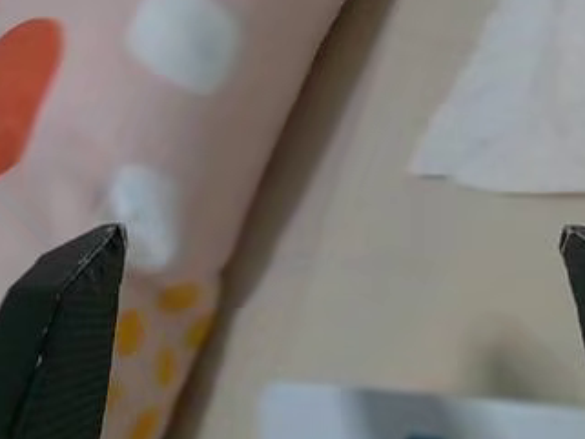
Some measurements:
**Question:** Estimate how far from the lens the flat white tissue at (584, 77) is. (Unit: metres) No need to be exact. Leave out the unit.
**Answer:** 0.23

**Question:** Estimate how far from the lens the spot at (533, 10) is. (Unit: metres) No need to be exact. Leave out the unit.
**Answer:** 0.27

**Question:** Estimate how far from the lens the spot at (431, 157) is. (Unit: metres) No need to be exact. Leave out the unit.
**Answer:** 0.26

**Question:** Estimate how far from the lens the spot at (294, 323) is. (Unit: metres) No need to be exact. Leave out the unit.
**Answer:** 0.27

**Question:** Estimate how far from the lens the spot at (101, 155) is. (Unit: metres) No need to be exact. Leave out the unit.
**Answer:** 0.25

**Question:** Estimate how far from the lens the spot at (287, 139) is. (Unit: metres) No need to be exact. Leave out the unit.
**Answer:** 0.32

